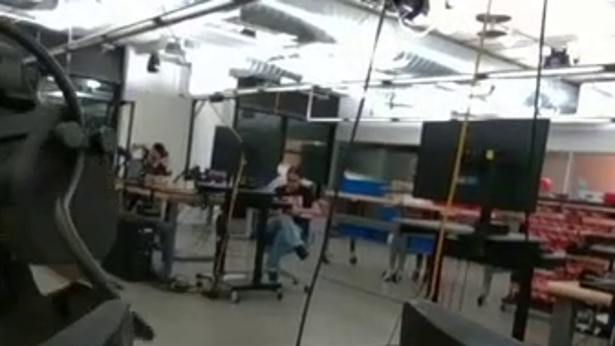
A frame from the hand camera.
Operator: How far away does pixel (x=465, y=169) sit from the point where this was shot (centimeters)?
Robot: The depth is 288.2 cm.
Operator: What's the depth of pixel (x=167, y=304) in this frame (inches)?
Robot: Approximately 163.7 in.
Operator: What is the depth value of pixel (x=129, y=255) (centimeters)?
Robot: Close to 468.7 cm.
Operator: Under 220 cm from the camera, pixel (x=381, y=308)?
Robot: nope
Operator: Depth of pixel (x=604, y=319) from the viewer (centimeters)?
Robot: Pixel (x=604, y=319) sits about 267.1 cm away.
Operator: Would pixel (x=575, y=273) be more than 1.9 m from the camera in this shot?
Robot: yep
